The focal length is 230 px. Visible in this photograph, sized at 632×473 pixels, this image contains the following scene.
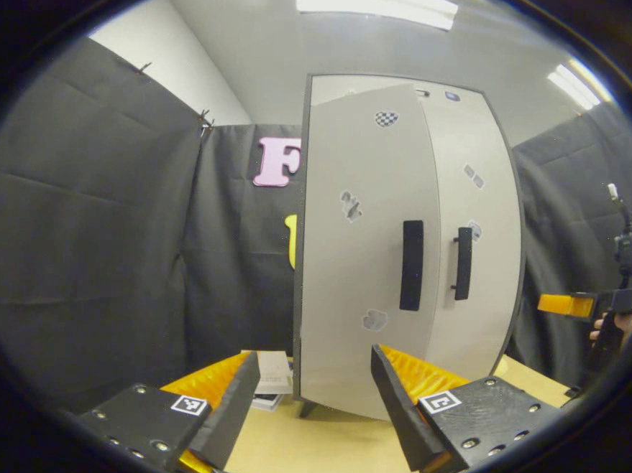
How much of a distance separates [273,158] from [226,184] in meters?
0.283

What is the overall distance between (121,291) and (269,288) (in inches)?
23.83

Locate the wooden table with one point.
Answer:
(314,448)

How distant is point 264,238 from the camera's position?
3.287 feet

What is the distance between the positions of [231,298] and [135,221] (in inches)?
21.32

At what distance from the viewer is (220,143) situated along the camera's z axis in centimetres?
109.5

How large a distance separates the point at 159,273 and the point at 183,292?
0.565ft

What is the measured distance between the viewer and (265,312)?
0.914 metres

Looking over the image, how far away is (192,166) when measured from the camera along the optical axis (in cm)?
101.9

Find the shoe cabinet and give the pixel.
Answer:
[479,213]

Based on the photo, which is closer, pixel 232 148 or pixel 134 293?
pixel 134 293

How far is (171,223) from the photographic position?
0.862 meters

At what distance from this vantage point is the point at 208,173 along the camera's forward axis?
1.031 meters

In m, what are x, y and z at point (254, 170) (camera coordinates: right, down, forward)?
(-0.307, -0.380, 1.087)

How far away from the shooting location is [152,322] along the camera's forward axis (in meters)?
0.649

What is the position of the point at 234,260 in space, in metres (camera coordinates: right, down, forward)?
(-0.361, 0.123, 0.962)

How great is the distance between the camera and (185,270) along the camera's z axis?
0.923 metres

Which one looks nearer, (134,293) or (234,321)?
(134,293)
